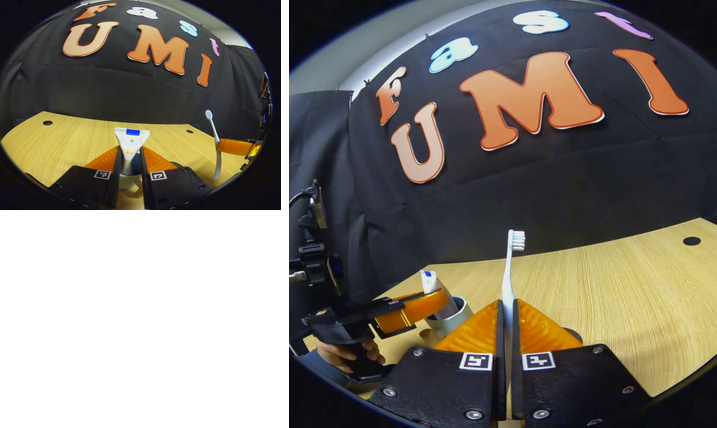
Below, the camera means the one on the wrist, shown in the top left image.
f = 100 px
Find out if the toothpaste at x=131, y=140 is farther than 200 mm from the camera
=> nope
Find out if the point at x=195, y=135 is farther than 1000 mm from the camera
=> nope
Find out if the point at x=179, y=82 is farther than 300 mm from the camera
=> yep
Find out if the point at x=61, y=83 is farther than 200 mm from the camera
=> yep
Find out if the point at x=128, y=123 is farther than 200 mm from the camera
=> yep
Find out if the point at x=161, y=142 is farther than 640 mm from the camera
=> nope
